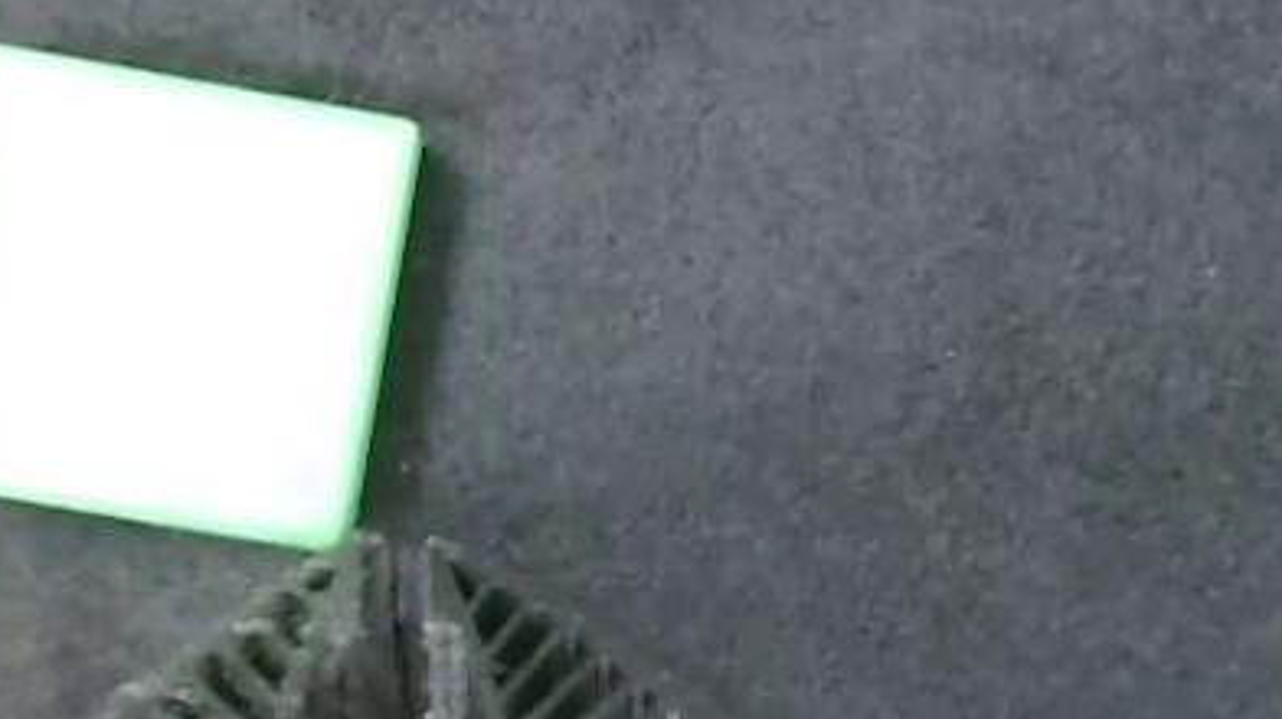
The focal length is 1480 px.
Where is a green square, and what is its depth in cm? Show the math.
Position in the image: (168, 292)
Opposite edges: (125, 517), (201, 82)
Size in pixels = sqrt((201 - 125)^2 + (517 - 82)^2) = 442 px
Real size: about 3.6 cm
Distance = focal length * real size / size in pixels = 1480 * 3.6 / 442 = 12.1 cm
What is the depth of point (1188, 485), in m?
0.13
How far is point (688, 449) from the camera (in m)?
0.13
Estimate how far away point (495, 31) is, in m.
0.13
